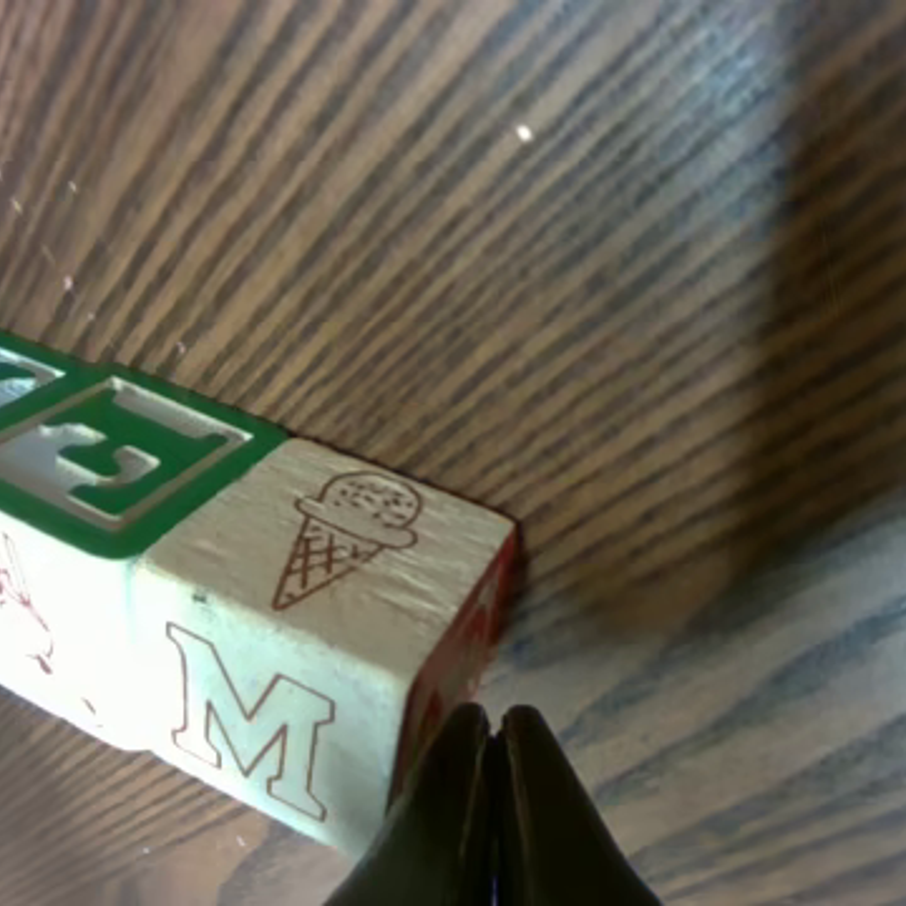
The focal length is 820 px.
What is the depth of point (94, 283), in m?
0.105
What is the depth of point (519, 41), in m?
0.072
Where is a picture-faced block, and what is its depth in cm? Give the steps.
Location: (328, 575)
Edges: (224, 789), (383, 472)
Span in the image = √((383 - 224)² + (789 - 472)²) = 355 px
True span ≈ 3.9 cm
Distance = focal length · true span / span in the image = 820 · 3.9 / 355 = 9.0 cm
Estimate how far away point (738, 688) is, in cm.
9.6
